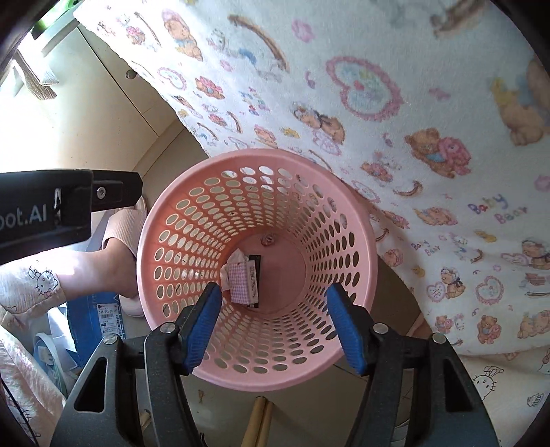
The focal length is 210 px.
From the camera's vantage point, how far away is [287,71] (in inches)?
3.22

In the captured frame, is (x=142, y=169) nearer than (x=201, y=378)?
No

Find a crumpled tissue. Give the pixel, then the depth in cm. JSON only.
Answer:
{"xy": [237, 258], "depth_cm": 39.5}

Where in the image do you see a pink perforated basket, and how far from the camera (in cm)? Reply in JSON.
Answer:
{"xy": [193, 220], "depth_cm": 26.2}

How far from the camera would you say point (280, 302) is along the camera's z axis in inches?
14.78

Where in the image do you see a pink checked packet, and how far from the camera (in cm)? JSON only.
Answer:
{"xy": [242, 280], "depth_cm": 38.3}

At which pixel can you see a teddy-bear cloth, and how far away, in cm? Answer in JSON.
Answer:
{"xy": [378, 103], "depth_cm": 6.9}

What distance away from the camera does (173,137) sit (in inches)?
17.73

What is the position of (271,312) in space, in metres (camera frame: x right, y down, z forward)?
(-0.006, 0.151, 0.373)

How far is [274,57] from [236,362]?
26.3cm

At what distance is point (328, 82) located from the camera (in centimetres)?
7.5

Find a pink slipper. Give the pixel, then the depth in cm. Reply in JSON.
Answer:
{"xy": [120, 234], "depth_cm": 34.5}

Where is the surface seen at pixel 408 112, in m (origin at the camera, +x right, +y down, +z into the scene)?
(0.053, -0.047, 0.062)

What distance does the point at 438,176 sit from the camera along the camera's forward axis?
0.272 feet

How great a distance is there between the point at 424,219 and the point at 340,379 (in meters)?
0.377

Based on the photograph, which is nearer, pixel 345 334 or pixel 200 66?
pixel 345 334

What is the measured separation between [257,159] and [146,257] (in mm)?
159

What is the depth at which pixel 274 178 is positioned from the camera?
0.248 meters

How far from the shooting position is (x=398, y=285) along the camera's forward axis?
0.379m

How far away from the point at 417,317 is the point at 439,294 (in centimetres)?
25.1

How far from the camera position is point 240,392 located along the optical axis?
1.141 ft

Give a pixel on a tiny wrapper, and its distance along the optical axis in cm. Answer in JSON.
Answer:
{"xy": [268, 239], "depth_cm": 40.3}

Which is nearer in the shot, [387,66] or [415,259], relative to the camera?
[387,66]
